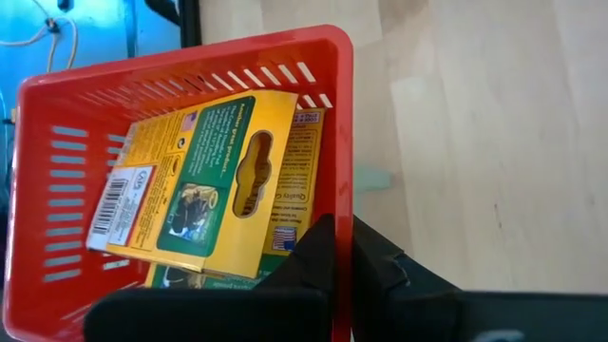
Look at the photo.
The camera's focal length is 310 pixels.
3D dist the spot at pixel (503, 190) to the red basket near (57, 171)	32.1 cm
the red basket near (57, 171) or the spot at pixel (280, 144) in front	the spot at pixel (280, 144)
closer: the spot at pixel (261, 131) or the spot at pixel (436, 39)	the spot at pixel (261, 131)
